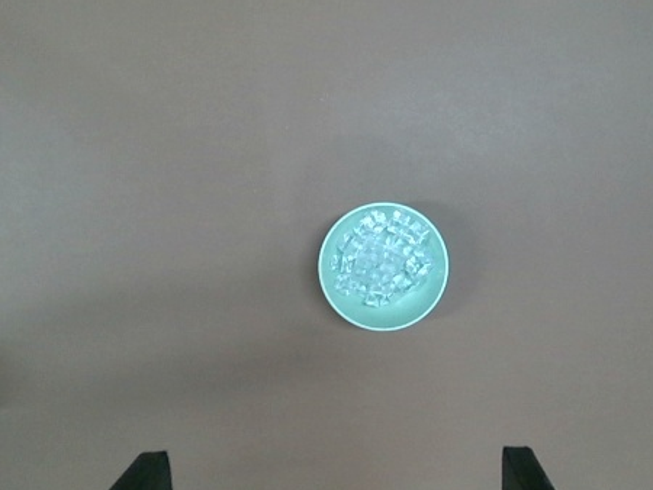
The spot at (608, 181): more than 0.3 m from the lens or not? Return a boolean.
True
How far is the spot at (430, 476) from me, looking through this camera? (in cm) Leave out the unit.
65.6
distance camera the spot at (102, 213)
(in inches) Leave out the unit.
25.7
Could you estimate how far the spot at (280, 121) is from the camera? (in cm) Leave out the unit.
62.5
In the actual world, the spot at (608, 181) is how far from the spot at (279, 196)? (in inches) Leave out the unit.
14.5
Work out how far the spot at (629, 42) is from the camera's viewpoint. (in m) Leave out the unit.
0.586
